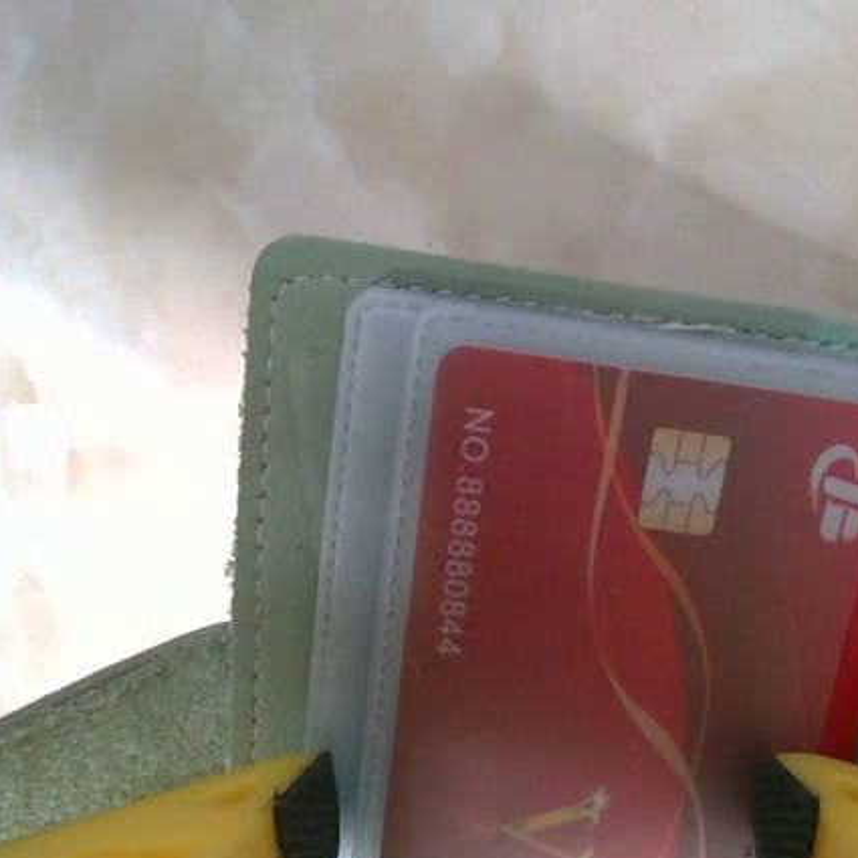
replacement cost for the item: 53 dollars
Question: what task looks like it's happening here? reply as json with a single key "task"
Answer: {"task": "handling a green wallet-like holder with clear plastic sleeves"}

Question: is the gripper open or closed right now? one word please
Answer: open

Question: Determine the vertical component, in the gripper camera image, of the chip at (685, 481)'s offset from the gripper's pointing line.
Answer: Up by 3.8 centimeters

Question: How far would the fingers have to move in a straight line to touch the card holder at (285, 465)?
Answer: 4.8 centimeters

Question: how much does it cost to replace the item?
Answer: it costs 53 dollars to replace.

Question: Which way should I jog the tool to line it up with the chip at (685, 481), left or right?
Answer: Right

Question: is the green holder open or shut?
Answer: open, sleeves showing

